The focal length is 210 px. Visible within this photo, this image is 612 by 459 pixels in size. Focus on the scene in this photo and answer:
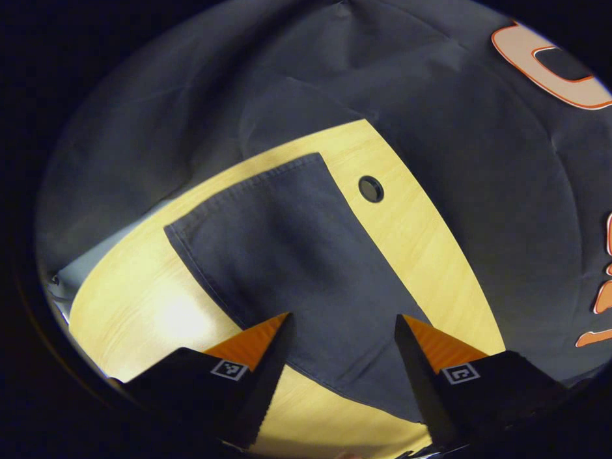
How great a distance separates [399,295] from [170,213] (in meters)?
0.358

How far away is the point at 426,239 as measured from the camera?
367mm

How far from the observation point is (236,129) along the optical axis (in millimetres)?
597

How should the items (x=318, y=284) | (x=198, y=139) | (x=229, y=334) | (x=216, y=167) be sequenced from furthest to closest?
(x=216, y=167), (x=198, y=139), (x=318, y=284), (x=229, y=334)

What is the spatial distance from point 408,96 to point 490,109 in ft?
0.624

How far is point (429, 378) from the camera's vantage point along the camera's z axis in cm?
5.5

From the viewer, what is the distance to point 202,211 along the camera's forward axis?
0.226 m

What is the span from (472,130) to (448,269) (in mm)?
354

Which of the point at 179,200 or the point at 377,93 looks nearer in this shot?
the point at 179,200

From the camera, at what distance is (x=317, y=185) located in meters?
0.294

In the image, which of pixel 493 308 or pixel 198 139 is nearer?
pixel 493 308

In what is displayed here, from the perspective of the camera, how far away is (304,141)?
0.318 m

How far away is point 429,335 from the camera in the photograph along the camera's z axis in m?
0.093

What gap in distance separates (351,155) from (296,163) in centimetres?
12.4

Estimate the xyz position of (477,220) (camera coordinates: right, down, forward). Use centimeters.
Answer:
(38.6, -2.6, 35.6)

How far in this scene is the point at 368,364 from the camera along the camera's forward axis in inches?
9.65

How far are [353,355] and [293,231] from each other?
0.715 feet

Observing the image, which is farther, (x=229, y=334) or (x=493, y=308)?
(x=493, y=308)

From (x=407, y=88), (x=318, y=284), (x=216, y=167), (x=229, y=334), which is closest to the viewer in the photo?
(x=229, y=334)

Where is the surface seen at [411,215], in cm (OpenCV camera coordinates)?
(20.3, -3.1, 36.7)

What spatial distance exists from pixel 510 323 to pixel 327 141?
0.762 metres

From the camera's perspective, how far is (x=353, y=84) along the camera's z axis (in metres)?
0.395

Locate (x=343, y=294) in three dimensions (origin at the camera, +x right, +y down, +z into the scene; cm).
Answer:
(4.8, 10.1, 26.9)
